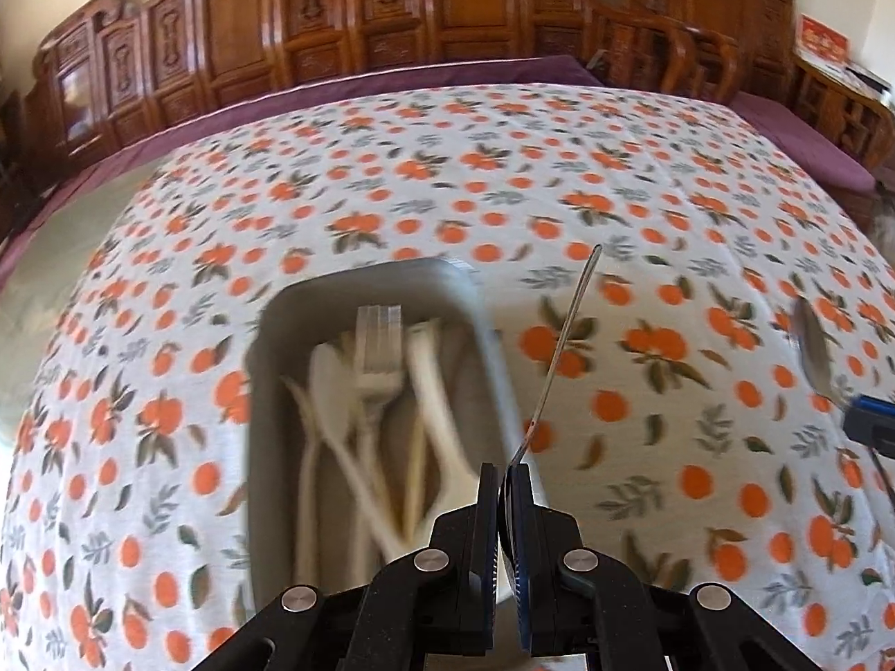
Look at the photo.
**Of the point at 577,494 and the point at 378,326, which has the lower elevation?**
The point at 577,494

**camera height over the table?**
8.4 inches

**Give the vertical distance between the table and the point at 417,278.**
1.7 inches

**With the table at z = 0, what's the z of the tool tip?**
3.3 inches

